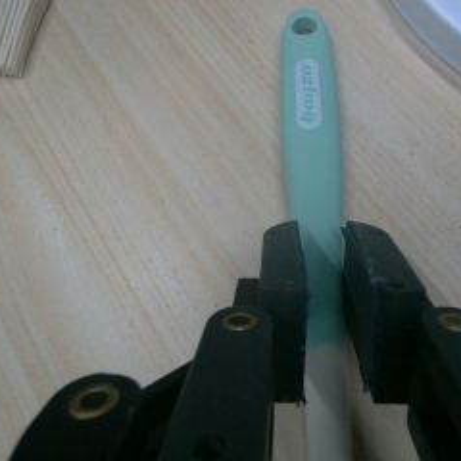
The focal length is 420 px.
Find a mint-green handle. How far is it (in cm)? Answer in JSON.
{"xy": [310, 106], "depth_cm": 12.3}
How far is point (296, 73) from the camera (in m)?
0.13
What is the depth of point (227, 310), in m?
0.07
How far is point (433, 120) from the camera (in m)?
0.13
